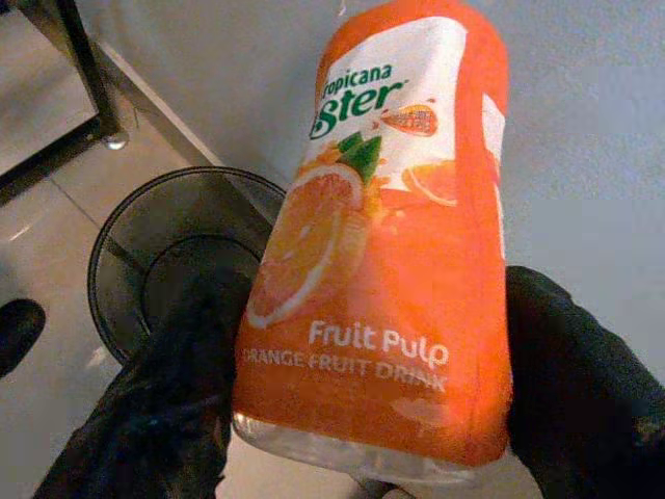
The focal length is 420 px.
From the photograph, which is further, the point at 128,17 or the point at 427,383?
the point at 128,17

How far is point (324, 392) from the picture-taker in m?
0.065

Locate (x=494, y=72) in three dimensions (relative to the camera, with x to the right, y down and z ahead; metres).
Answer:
(0.035, -0.038, 0.091)

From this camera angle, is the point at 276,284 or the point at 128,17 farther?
the point at 128,17

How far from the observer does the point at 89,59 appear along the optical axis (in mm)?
544

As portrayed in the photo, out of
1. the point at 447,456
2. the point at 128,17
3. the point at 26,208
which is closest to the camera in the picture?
the point at 447,456

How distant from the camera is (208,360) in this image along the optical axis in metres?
0.067

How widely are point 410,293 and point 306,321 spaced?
0.018 metres

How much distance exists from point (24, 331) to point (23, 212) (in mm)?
173

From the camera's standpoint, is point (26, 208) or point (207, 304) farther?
point (26, 208)

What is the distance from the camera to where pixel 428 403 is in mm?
62

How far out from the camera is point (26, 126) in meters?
0.599

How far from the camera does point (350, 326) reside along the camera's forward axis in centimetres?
6.6

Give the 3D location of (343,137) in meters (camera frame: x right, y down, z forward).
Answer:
(0.002, -0.021, 0.083)

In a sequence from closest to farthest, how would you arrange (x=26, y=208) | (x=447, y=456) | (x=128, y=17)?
(x=447, y=456), (x=128, y=17), (x=26, y=208)

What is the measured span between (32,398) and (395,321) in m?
0.673

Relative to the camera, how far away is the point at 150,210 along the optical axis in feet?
1.721

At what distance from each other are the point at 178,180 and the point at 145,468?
500mm

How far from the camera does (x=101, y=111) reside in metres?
0.636

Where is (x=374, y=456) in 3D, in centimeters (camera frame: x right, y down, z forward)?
(0.7, 3.5, 7.0)

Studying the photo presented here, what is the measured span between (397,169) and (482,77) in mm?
32

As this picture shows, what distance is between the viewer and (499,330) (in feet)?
0.230

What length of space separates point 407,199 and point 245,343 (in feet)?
0.125
